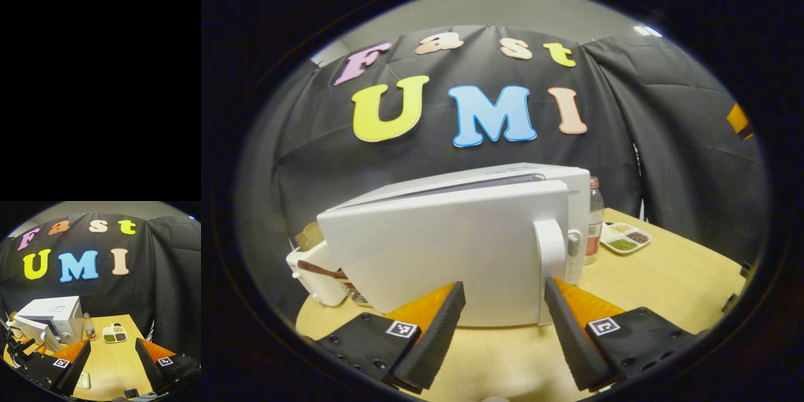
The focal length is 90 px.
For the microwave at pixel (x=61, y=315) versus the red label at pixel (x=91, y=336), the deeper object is the red label.
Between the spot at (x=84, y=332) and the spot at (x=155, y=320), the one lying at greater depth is the spot at (x=155, y=320).
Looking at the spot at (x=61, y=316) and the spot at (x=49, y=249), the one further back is the spot at (x=49, y=249).
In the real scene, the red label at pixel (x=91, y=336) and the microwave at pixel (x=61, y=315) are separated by 22.7 cm, point to point.
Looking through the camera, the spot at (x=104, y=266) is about 73.6 cm away.
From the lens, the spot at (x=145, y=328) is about 98.9 cm away.
